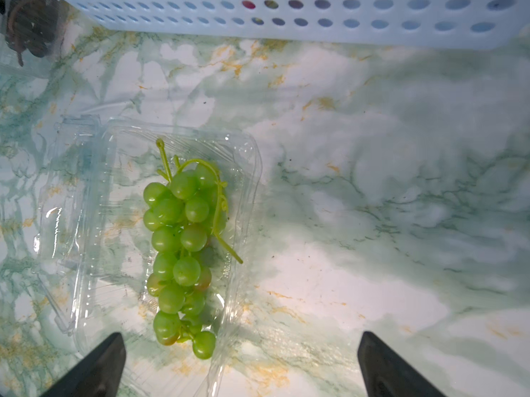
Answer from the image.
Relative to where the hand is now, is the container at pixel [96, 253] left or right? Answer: Relative to my fingers, the container at pixel [96, 253] is on my left.
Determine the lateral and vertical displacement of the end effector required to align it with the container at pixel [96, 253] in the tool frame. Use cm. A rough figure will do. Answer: The sideways and vertical offset from the gripper's axis to the container at pixel [96, 253] is 15 cm left and 7 cm down.
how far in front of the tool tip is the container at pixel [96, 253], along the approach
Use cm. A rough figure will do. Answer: The along-axis distance from the fingertips to the container at pixel [96, 253] works out to 15 cm.
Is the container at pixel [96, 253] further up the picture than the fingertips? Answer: Yes.
